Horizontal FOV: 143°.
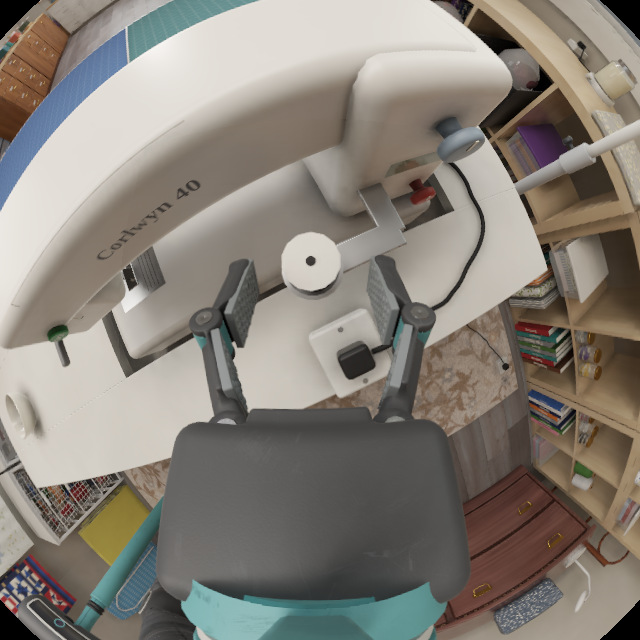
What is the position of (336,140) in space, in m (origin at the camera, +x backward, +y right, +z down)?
(-0.125, 0.010, -0.106)

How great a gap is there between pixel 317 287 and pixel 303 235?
30mm

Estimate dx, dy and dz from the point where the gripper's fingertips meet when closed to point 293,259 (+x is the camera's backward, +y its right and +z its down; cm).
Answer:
(-0.3, -1.0, -1.5)

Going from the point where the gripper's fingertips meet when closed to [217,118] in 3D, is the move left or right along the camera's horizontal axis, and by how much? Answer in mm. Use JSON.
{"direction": "left", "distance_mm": 37}

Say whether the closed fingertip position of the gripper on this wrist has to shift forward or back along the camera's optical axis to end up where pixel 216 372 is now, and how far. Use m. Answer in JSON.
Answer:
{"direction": "back", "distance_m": 0.053}

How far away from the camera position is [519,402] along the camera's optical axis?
108.0 centimetres

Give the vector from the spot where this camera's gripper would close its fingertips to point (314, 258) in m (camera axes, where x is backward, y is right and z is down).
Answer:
(-0.008, 0.001, -0.016)

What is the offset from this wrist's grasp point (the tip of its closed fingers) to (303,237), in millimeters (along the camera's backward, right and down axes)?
(-2, -5, -27)

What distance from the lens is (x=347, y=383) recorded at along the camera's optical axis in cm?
24.7

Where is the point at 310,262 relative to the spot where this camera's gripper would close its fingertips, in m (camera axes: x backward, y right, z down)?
(-0.028, -0.002, -0.019)

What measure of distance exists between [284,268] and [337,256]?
0.098ft

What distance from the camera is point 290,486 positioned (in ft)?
0.147

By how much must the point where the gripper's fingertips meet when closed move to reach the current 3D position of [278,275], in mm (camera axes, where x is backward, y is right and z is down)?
(-138, -41, -30)

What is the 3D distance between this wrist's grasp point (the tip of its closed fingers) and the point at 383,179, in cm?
12.2

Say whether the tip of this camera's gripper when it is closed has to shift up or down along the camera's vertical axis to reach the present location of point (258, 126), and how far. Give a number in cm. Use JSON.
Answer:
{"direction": "up", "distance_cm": 6.6}

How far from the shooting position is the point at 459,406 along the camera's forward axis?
3.501 ft

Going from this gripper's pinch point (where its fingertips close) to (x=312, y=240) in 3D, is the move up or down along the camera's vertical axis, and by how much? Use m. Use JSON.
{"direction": "up", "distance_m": 0.025}

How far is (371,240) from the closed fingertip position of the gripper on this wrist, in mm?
85

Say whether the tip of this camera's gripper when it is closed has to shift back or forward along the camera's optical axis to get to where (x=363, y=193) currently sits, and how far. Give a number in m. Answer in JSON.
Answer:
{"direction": "forward", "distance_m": 0.054}

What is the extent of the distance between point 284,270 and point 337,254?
30mm
